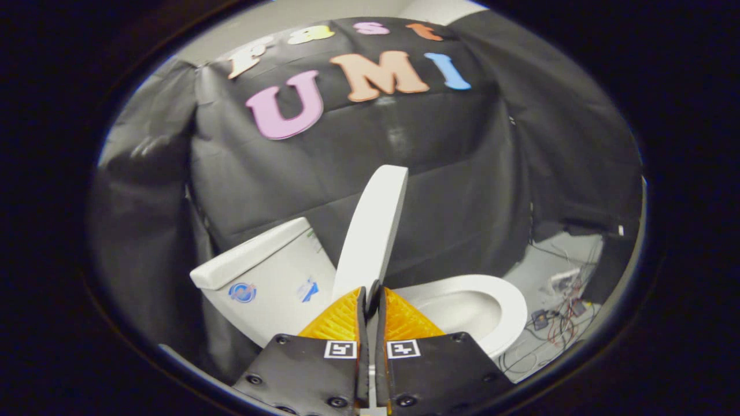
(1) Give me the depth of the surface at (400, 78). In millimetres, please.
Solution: 566 mm
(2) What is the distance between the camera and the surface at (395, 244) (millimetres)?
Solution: 722 mm
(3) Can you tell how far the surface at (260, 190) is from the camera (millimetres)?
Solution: 608 mm
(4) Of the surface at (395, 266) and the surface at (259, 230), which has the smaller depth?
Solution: the surface at (259, 230)
